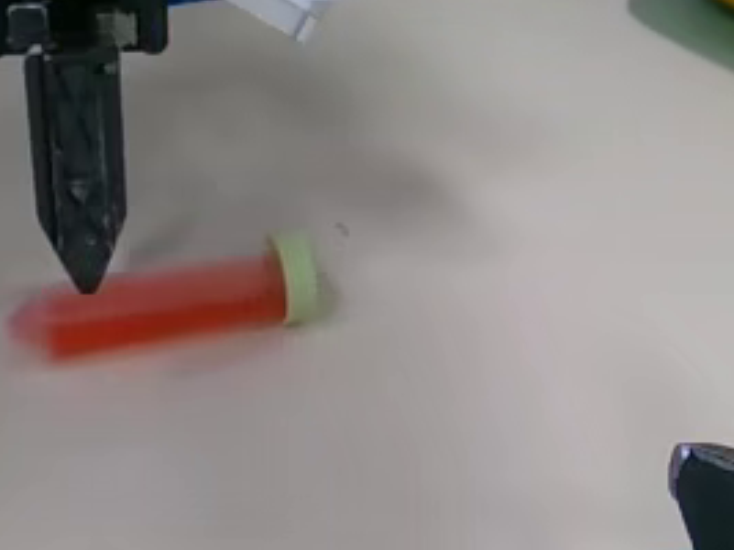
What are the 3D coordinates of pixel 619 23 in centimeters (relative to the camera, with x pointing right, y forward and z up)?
(15.9, 75.8, 16.0)

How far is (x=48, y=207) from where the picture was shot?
14.45 inches

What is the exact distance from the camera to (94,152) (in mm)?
365

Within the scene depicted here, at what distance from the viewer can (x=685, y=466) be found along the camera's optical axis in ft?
0.346

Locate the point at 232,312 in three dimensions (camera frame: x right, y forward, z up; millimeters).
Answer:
(-51, 406, -14)

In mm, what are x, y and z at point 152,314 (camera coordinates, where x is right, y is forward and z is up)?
(-78, 390, -14)

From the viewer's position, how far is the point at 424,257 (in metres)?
0.466

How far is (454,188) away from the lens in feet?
1.725

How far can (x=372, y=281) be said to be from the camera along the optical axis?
1.470 feet

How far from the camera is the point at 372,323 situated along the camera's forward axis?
423mm

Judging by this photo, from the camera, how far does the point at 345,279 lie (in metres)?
0.447

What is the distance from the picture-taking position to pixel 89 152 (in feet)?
1.196
